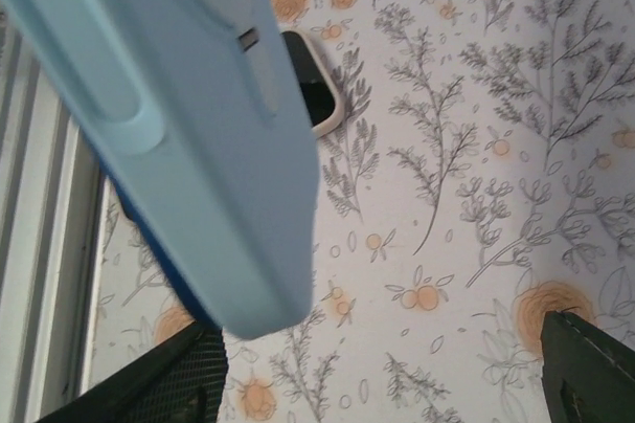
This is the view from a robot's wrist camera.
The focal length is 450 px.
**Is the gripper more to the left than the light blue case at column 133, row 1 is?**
No.

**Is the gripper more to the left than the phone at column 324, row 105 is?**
No.

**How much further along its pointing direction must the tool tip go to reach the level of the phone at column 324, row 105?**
188 millimetres.

